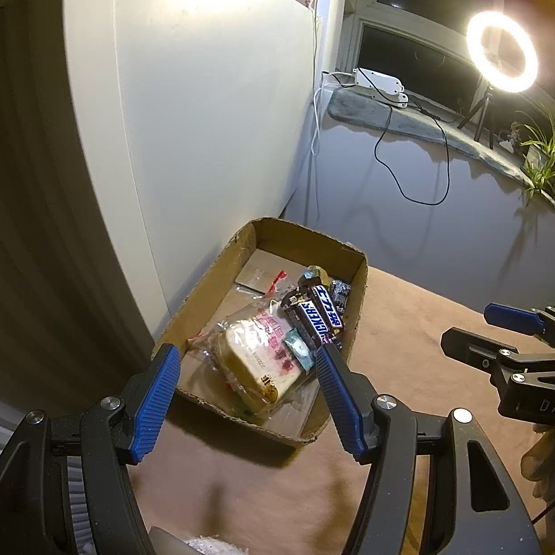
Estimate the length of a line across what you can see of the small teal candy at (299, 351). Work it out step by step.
True size ≈ 4.4 cm
Edge pixels: (287, 332), (311, 369)
Size in pixels = √((311 − 287)² + (369 − 332)²) = 44 px
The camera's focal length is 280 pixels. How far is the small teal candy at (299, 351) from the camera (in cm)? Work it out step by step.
Distance = focal length × true size ÷ size in pixels = 280 × 4.4 ÷ 44 = 28.0 cm
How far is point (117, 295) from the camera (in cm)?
22.2
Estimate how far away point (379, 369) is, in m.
0.30
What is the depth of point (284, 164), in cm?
57.1
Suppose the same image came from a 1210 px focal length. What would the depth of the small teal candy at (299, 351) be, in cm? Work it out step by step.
Distance = focal length × true size ÷ size in pixels = 1210 × 4.4 ÷ 44 = 121.0 cm
